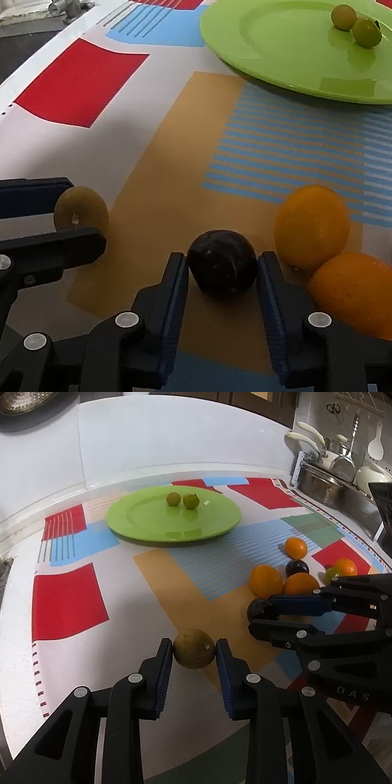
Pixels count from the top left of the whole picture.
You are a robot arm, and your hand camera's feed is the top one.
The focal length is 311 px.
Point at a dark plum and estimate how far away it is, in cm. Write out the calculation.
Pixel: (221, 262)
Endpoints: (207, 231), (239, 294)
Apparent size = √((239 − 207)² + (294 − 231)²) = 71 px
Physical size ≈ 2.7 cm
Distance = focal length × physical size / apparent size = 311 × 2.7 / 71 = 11.8 cm
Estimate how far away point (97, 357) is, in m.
0.060
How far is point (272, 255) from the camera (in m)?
0.112
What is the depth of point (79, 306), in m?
0.124
